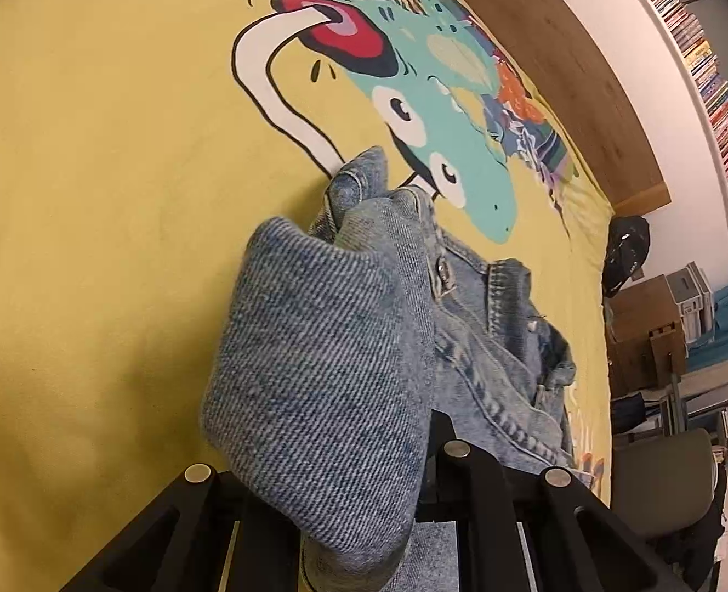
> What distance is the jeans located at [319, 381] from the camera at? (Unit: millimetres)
57
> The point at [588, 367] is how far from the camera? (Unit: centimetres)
58.6
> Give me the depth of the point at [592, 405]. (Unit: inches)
21.5
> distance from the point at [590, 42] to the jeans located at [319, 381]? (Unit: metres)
1.701
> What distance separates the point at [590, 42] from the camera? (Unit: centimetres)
89.4
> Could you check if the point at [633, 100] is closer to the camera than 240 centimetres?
Yes
